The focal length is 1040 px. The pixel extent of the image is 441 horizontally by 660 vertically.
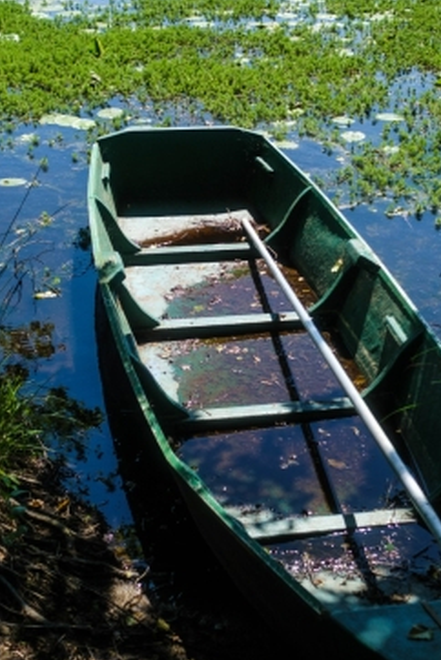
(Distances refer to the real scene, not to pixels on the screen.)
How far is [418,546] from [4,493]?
1.71 m

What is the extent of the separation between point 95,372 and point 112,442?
25.1 inches

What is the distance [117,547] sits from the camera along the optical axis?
4.48m

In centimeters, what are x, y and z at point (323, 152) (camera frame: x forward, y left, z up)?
(839, -84, 145)

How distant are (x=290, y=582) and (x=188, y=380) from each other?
7.31ft

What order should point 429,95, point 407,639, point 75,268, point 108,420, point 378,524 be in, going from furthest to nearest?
point 429,95, point 75,268, point 108,420, point 378,524, point 407,639

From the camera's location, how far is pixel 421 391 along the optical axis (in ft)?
15.1

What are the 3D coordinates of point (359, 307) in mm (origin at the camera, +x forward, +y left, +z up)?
(5471, -737, 121)

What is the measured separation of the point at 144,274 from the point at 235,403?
1.55 meters

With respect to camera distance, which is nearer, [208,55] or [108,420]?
[108,420]

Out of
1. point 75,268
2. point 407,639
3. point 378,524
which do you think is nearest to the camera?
point 407,639

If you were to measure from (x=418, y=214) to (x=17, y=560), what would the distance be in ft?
14.4

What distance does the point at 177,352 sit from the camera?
5591mm

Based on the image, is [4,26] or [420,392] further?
[4,26]

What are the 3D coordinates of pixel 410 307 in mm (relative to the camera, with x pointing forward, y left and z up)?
(4859, -895, 107)

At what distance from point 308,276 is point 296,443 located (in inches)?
65.5

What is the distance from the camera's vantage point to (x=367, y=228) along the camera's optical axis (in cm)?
727

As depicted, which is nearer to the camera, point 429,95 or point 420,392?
point 420,392

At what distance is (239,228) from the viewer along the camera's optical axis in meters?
7.07

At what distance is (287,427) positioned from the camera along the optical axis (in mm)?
4938

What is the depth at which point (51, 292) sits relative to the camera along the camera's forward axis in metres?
6.54

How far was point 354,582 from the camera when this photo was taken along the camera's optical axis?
4041mm

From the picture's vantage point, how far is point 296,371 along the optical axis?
5.46 metres
